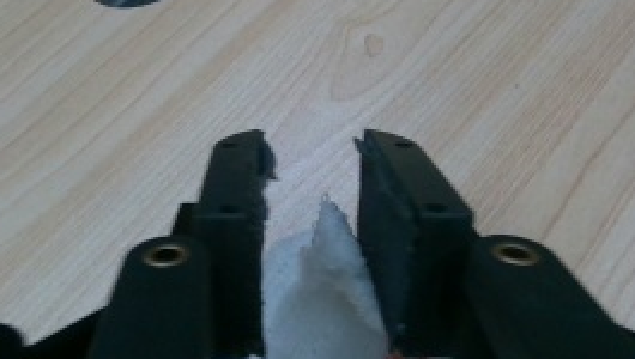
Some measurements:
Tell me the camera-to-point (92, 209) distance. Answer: ~0.148 m
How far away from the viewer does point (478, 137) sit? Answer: ~0.149 m
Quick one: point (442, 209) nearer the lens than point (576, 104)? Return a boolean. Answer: True
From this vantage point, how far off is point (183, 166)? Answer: ~0.152 m
